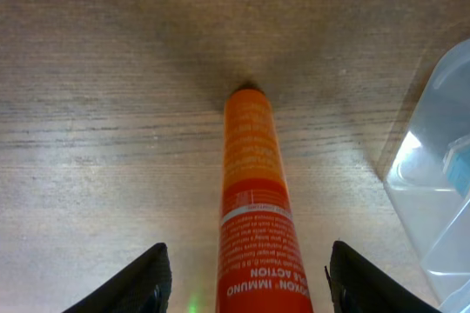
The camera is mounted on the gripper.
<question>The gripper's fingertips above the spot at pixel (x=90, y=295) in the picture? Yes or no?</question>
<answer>yes</answer>
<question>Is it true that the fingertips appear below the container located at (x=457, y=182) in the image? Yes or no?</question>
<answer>yes</answer>
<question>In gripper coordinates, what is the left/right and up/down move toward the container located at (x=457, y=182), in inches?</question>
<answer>right by 5.3 in, then down by 0.9 in</answer>
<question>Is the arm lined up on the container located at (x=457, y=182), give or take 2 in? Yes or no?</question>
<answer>no</answer>
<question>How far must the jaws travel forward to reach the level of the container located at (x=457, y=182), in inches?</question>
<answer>3.4 in</answer>
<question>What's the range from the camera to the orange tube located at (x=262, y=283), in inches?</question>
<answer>2.7 in</answer>
